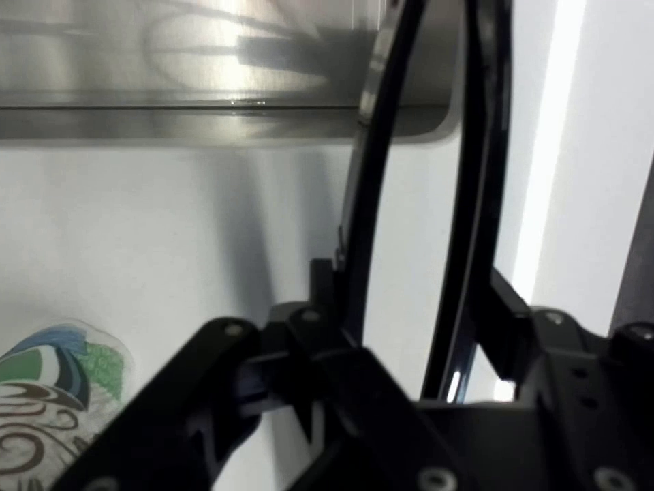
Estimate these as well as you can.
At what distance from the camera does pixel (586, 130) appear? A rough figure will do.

8 inches

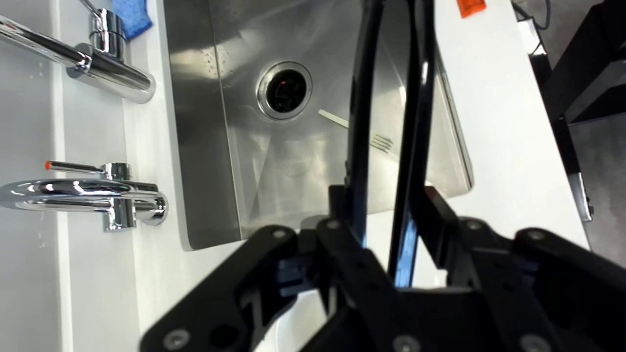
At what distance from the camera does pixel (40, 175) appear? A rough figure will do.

19 inches

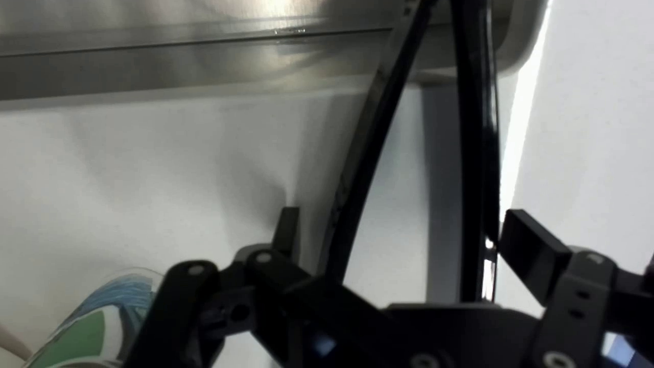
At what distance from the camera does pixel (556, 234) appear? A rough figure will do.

7 inches

